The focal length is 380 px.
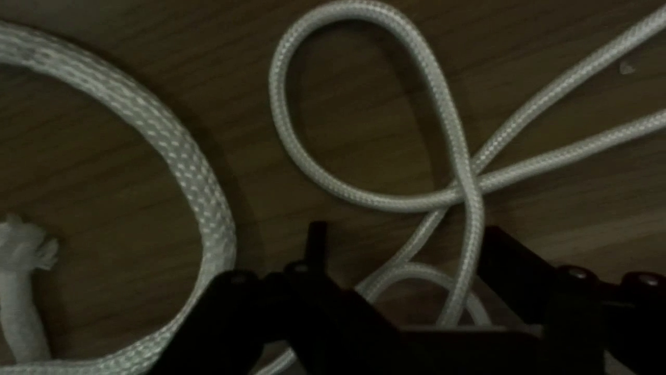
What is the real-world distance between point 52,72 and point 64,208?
0.062 metres

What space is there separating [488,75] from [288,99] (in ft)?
0.250

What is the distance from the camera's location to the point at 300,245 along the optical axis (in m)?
0.171

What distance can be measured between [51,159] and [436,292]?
0.582ft

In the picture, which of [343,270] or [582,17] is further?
[343,270]

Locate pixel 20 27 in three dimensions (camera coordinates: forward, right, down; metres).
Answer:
(0.135, -0.112, -0.057)

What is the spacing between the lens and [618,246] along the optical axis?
0.542ft

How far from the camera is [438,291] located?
6.92 inches

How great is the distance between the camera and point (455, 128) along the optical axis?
0.143 meters

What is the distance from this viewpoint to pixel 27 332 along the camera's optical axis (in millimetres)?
179

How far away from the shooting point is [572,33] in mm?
137

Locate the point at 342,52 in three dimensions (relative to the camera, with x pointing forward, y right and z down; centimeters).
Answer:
(14.2, 0.3, -5.1)

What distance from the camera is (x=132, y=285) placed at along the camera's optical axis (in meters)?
0.182

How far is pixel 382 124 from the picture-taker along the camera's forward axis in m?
0.150

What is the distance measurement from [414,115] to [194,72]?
0.087 metres

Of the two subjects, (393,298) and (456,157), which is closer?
(456,157)

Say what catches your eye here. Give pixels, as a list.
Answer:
- thick rope [190, 170]
- thin rope [466, 182]

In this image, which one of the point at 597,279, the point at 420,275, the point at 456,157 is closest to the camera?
the point at 597,279
